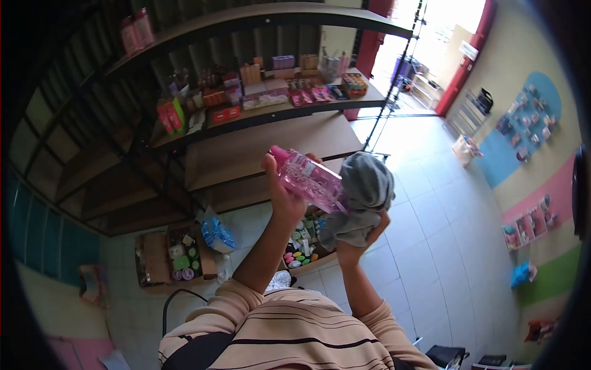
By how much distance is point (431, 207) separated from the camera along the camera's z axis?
1503mm

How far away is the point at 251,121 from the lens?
1495mm

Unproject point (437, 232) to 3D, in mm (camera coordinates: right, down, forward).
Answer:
(1289, 376, 1350)

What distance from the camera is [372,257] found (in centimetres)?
121.8

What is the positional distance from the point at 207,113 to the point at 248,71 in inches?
11.29

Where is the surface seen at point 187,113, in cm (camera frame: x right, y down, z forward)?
(-49.6, -35.4, 69.8)

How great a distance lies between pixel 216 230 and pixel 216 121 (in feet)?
2.088

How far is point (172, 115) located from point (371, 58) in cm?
151.8

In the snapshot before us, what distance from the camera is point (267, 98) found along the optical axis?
2.406 ft

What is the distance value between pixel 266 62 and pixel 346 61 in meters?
0.634

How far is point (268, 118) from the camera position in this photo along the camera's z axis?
1.531 metres

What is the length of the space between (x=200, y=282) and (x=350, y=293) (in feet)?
3.160

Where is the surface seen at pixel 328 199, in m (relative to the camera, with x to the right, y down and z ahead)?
(0.047, 0.012, 0.278)

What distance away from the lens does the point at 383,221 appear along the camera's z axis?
0.254 m

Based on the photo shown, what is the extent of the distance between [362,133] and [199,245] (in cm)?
192.0

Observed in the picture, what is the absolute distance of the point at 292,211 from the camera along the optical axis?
0.305 m

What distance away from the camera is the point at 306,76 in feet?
2.859

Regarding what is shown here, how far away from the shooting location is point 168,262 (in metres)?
0.975
